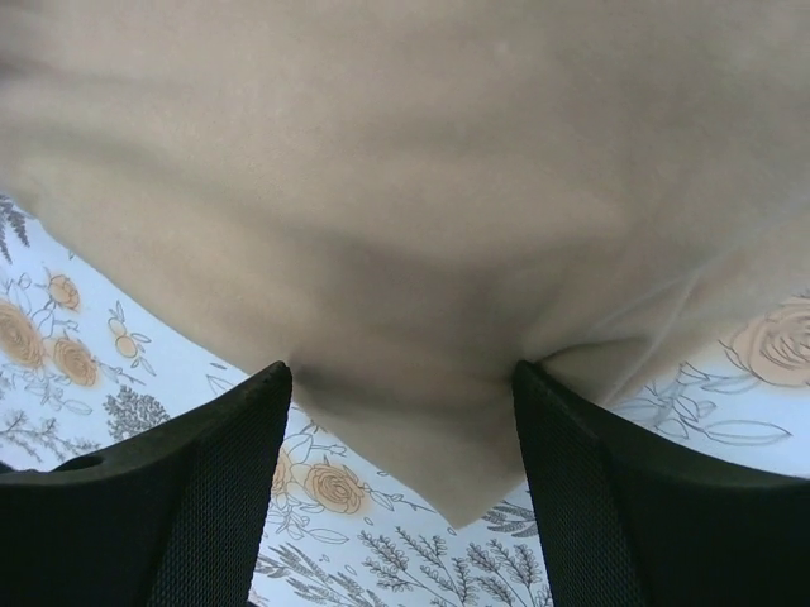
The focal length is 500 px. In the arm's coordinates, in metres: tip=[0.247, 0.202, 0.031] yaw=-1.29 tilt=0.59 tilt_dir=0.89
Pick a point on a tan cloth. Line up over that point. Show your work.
Tan cloth: pixel (400, 199)
Spot straight below the gripper: (408, 363)
Gap right in the picture ~ -0.002 m
Gap up in the picture ~ 0.050 m
Picture right, in the arm's axes = (cos(yaw), sin(yaw)) = (cos(-1.29), sin(-1.29)) = (0.277, -0.961)
Picture up, in the arm's axes = (-sin(yaw), cos(yaw)) = (0.961, 0.277)
Move = gap right * picture right + gap up * picture up = -0.002 * (0.277, -0.961) + 0.050 * (0.961, 0.277) = (0.047, 0.016) m
Goal = tip + move = (0.247, 0.202) + (0.047, 0.016) = (0.294, 0.218) m
Length of the move = sqrt(0.047**2 + 0.016**2) = 0.050 m
Lined up to begin with (within 0.02 m)? 0.050 >= 0.02, so no
